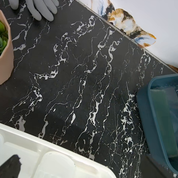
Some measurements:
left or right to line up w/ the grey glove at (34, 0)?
left
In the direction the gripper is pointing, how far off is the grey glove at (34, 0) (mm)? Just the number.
364
